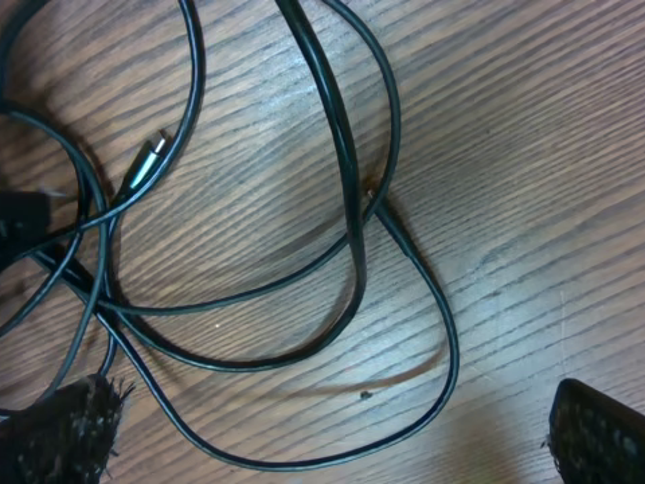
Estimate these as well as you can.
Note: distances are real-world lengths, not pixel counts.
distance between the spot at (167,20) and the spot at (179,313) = 14 centimetres
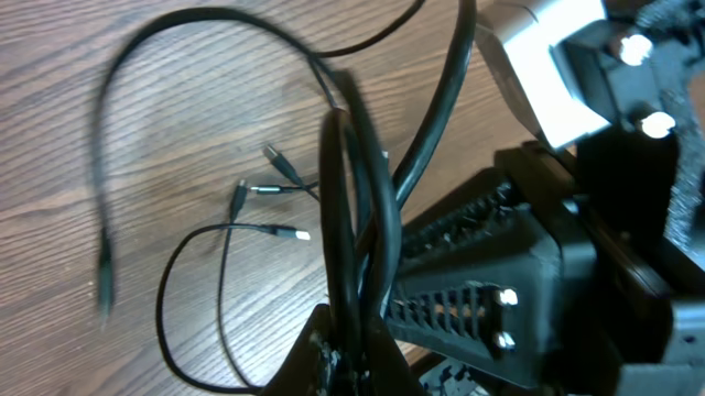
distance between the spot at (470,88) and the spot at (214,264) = 37 centimetres
